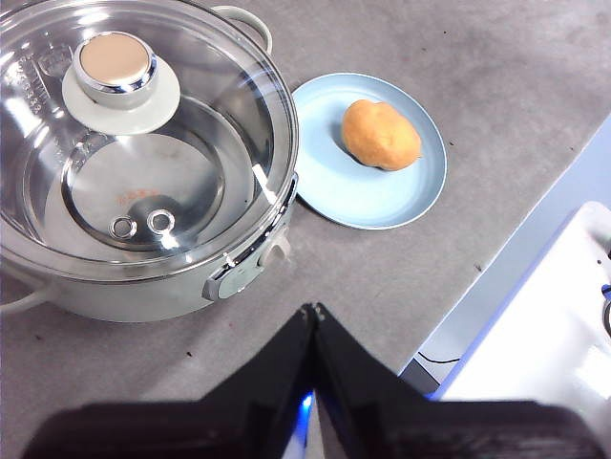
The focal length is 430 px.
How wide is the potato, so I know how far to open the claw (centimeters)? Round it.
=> 7
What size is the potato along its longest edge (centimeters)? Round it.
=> 9
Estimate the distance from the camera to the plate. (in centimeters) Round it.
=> 48
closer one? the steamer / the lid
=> steamer
